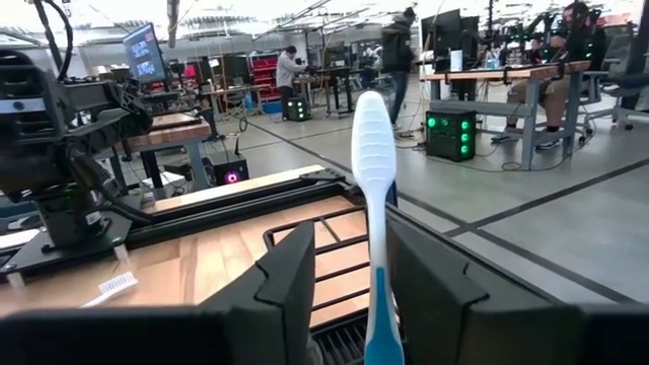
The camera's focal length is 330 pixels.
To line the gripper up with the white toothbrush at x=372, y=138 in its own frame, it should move 0.3 in to the right and 1.1 in up.
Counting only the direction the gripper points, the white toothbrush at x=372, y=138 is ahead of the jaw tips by 0.9 in.
